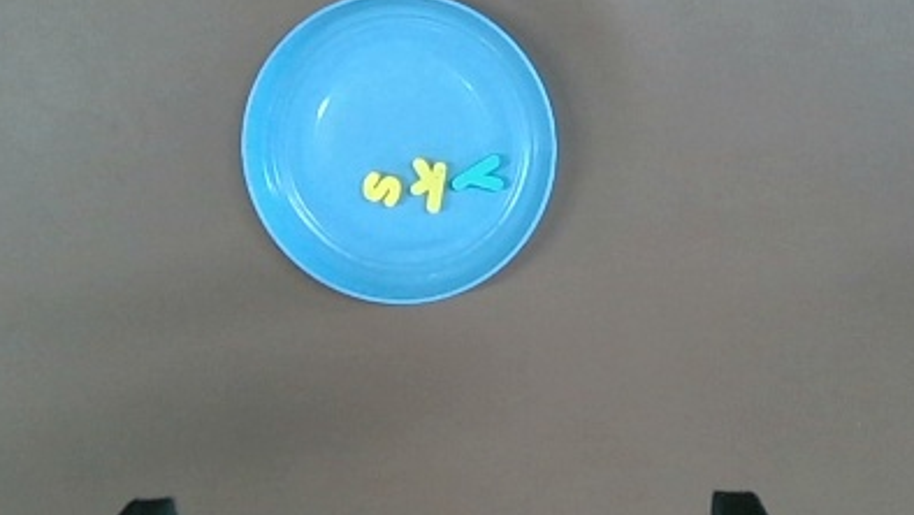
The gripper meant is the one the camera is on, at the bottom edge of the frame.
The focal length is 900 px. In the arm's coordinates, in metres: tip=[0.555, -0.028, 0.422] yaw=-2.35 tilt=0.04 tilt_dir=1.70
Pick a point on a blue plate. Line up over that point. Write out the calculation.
Blue plate: pixel (397, 133)
Where the gripper would land: (507, 189)
Error right in the image ≈ -0.070 m
Error up in the image ≈ 0.039 m
Image right, in the arm's axes = (cos(yaw), sin(yaw)) = (cos(-2.35), sin(-2.35)) = (-0.703, -0.711)
Image up, in the arm's axes = (-sin(yaw), cos(yaw)) = (0.711, -0.703)
Move = error right * image right + error up * image up = -0.070 * (-0.703, -0.711) + 0.039 * (0.711, -0.703) = (0.077, 0.022) m
Goal = tip + move = (0.555, -0.028) + (0.077, 0.022) = (0.632, -0.006) m
Length of the move = sqrt(0.077^2 + 0.022^2) = 0.080 m
Lined up before the move (within 0.02 m)? 0.080 >= 0.02, so no
